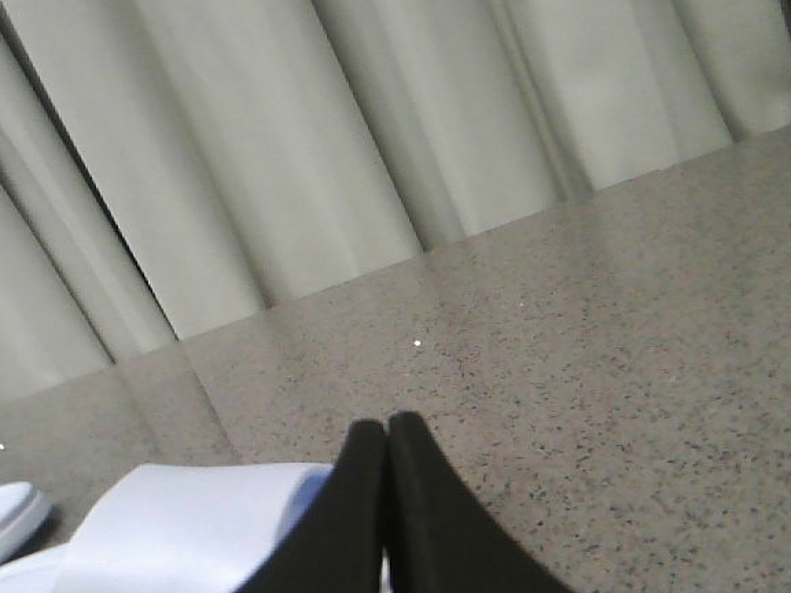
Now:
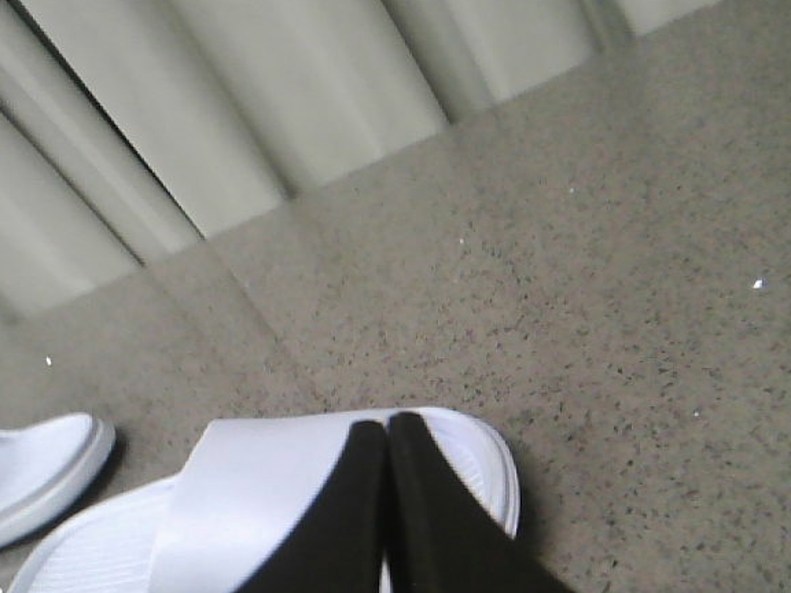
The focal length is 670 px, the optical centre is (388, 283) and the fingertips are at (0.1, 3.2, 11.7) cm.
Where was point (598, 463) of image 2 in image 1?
[510, 524]
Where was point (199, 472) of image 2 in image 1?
[119, 508]
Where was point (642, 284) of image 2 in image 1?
[571, 378]
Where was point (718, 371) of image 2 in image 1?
[629, 447]
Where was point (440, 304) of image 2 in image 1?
[388, 394]
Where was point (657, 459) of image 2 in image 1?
[565, 519]
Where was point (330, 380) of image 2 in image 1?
[273, 459]
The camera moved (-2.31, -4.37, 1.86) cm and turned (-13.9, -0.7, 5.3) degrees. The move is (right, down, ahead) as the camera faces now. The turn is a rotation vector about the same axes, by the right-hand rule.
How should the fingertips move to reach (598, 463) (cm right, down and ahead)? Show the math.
Same point in image 1: (510, 524)
Lens distortion: small
Corrected for the turn = (510, 524) rotated by (13.9, 0.7, -5.3) degrees = (525, 341)
Disparity in y = 341 − 463 = -122 px
Pixels from centre = 341 − 283 = 58 px
Depth = (focal length × move down − pixels from centre × move ahead) ÷ disparity = (670 × (-4.37) − 58 × 1.86) ÷ (-122) = (-2927.9 − 107.88) ÷ (-122) = -3035.78 ÷ (-122) = 24.9 cm
Right of the camera = (x − centre x) × depth ÷ focal length = (598 − 388) × 24.9 ÷ 670 = 7.8 cm
Down from the camera = (y − centre y) × depth ÷ focal length = (463 − 283) × 24.9 ÷ 670 = 6.7 cm
Offset = (right, down, depth) − fingertips = (7.8, 6.7, 24.9) − (0.1, 3.2, 11.7) = (7.7, 3.5, 13.2) cm
Would the fingertips close on that exact spot? no
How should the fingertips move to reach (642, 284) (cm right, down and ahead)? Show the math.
Same point in image 1: (571, 378)
Lens distortion: small
Corrected for the turn = (571, 378) rotated by (13.9, 0.7, -5.3) degrees = (580, 197)
Disparity in y = 197 − 284 = -87 px
Pixels from centre = 197 − 283 = -86 px
Depth = (focal length × move down − pixels from centre × move ahead) ÷ disparity = (670 × (-4.37) − (-86) × 1.86) ÷ (-87) = (-2927.9 − (-159.96)) ÷ (-87) = -2767.94 ÷ (-87) = 31.8 cm
Right of the camera ≈ 11.9 cm
Down from the camera ≈ 0.0 cm
Offset = (right, down, depth) − fingertips = (11.9, 0.0, 31.8) − (0.1, 3.2, 11.7) = (11.8, -3.2, 20.1) cm
Would the fingertips close on that exact spot? no
